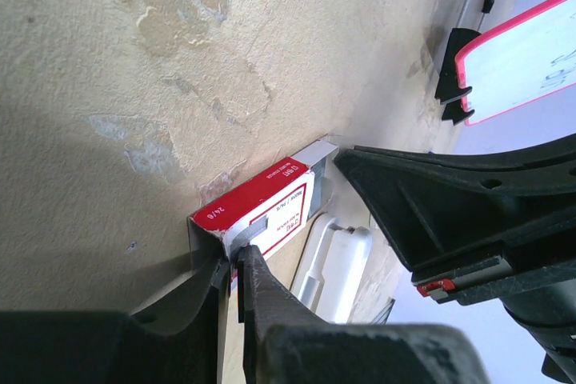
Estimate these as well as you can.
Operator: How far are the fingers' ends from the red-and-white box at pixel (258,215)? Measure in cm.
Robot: Estimated at 1.9 cm.
